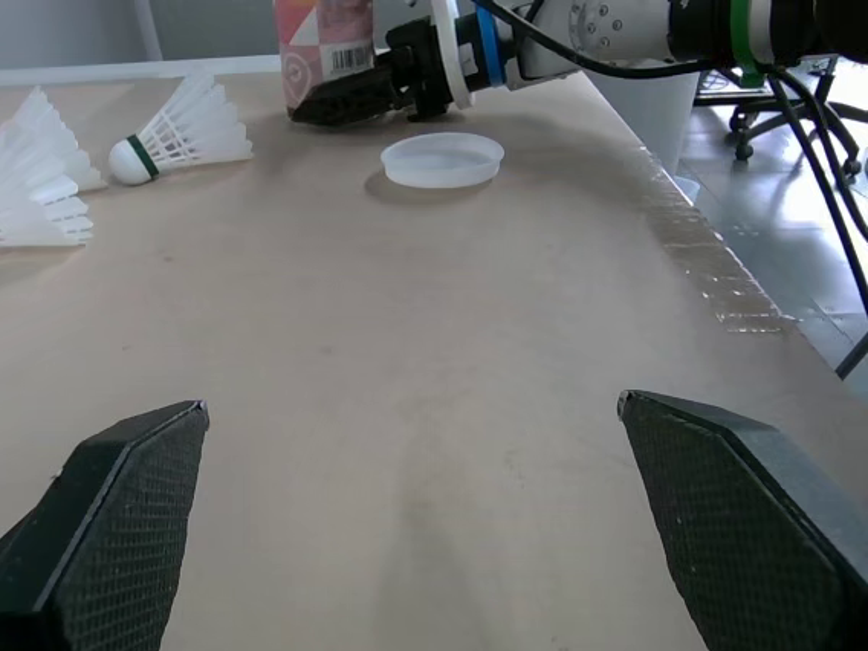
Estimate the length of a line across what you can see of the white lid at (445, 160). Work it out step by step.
True size: about 6.8 cm
Opposite edges: (382, 160), (500, 160)
Apparent size = 500 - 382 = 118 px
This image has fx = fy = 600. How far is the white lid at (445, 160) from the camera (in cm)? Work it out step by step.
Depth = focal length * true size / apparent size = 600 * 6.8 / 118 = 34.6 cm
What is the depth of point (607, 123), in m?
0.415
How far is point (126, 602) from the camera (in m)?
0.068
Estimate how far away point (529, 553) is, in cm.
15.0
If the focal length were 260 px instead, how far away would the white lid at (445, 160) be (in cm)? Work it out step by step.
Depth = focal length * true size / apparent size = 260 * 6.8 / 118 = 15.0 cm
